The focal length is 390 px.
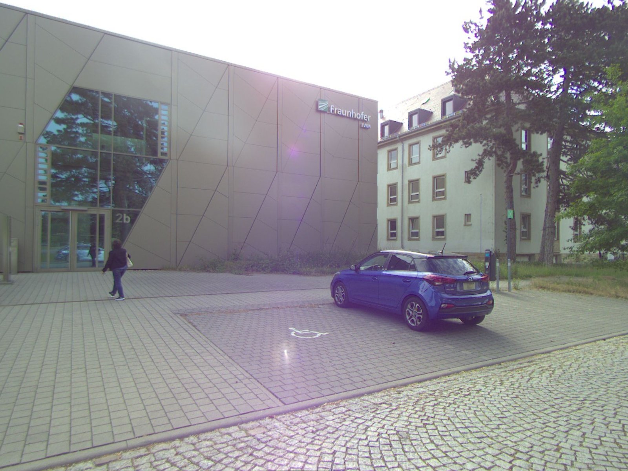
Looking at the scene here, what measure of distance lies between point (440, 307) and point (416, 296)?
0.48m

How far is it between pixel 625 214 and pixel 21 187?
2256 centimetres

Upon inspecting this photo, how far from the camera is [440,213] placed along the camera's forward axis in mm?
34768

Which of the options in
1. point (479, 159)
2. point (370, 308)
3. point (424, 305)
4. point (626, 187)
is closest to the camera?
point (424, 305)

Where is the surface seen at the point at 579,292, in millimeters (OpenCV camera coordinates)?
(8880, 1827, 13339)

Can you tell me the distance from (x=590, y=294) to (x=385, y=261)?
28.6ft

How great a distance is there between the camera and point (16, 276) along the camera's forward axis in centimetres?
1254

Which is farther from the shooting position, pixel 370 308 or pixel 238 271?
pixel 238 271

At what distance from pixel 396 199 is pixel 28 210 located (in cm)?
3144

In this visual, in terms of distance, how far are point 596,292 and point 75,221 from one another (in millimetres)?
19684

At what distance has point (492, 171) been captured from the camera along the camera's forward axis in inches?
1209

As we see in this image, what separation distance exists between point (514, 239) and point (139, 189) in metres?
39.2

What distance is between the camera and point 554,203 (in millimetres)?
30269

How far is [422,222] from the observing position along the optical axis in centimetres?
3643

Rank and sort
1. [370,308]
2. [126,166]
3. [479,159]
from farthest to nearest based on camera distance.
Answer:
[126,166] > [479,159] > [370,308]

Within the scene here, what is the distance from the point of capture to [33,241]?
14775mm

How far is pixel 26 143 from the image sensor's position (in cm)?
1465

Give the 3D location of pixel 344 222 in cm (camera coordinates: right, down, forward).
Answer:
(180, -74, 2294)

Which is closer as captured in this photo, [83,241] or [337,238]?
[83,241]

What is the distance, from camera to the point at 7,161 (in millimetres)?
14304

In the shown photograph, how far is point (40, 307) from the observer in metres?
7.95

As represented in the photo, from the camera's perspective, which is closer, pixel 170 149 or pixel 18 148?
pixel 18 148

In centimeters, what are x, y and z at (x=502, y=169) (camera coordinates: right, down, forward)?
(1279, -429, 2678)
